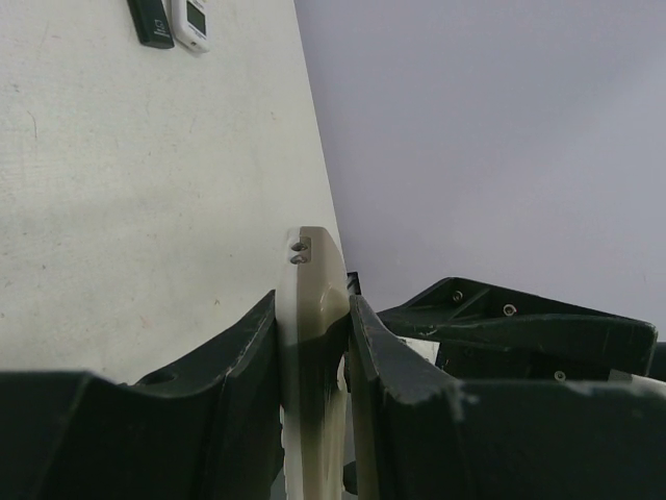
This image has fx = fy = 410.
What is the true 3D distance from the spot at x=649, y=173 to the spot at x=471, y=113? Roughly is fine. Spell it out.
Answer: Three hundred two millimetres
Checking: how far is the spot at x=649, y=173 from my camera right now? Roughly is fine. Spell it out.
Answer: Six hundred sixty millimetres
Check which of the spot at x=203, y=291 and the spot at x=69, y=129 is farther from the camera.
Answer: The spot at x=203, y=291
Quick one: the spot at x=625, y=302 nearer the lens than the spot at x=377, y=328? True or false?
Answer: False
Estimate, in the real 3D scene, the distance from the spot at x=69, y=129 to the spot at x=625, y=302. Roughly is fine. Spell it out.
Answer: Eight hundred fifty-one millimetres
Find the distance between the spot at x=520, y=266 and the camera. Roughly is fine. Spell it out.
Answer: Seven hundred sixty-one millimetres
Please report the distance between the lens and the spot at x=471, y=113. Roughly is fine. Spell it out.
Answer: Seven hundred twenty-two millimetres
